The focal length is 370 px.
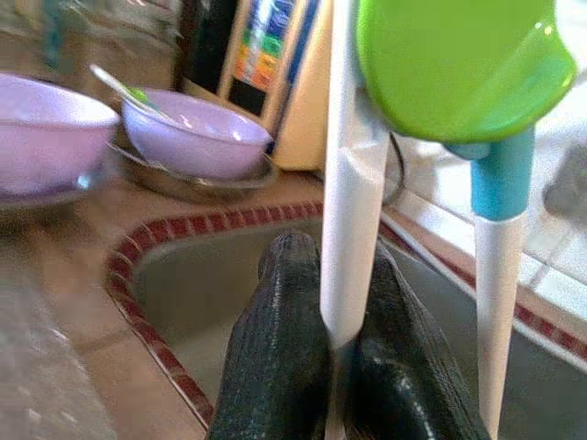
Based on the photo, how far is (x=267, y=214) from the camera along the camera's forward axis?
1.219ft

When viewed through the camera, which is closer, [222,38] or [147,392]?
[147,392]

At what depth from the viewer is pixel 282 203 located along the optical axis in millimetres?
400

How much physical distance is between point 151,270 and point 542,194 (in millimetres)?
405

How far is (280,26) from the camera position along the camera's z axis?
0.405 m

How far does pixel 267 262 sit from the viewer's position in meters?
0.078

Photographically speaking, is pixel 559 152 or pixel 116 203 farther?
pixel 559 152

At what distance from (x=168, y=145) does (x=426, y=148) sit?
1.072 ft

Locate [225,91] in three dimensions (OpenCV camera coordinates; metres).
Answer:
(-0.086, -0.157, 0.467)

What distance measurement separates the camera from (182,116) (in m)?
0.392

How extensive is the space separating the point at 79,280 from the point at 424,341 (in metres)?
0.195

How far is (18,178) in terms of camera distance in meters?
0.190

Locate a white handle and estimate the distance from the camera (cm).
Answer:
(348, 229), 5.5 cm

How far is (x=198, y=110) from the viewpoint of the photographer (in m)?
0.407

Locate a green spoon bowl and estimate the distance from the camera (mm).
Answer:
(459, 65), 50 mm

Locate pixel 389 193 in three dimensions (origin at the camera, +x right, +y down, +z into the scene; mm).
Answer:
(130, -29, 501)

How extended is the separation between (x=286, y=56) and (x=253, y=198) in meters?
0.162

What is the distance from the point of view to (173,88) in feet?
1.599

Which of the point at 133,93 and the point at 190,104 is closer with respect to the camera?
the point at 133,93
